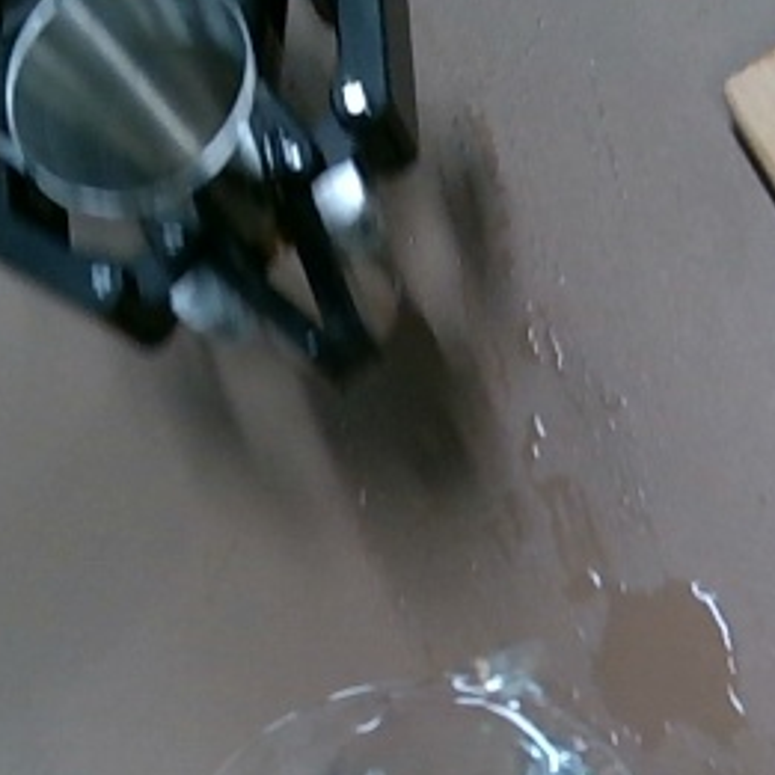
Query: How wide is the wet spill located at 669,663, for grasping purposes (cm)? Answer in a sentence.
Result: The width of the wet spill located at 669,663 is 3.6 cm.
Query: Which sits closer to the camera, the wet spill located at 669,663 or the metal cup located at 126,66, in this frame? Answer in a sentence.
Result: The wet spill located at 669,663 and the metal cup located at 126,66 differ in depth, and the closer of them is the metal cup.
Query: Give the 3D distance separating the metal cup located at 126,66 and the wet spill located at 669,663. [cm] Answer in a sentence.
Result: The real-world distance between the metal cup located at 126,66 and the wet spill located at 669,663 is approximately 18.8 cm.
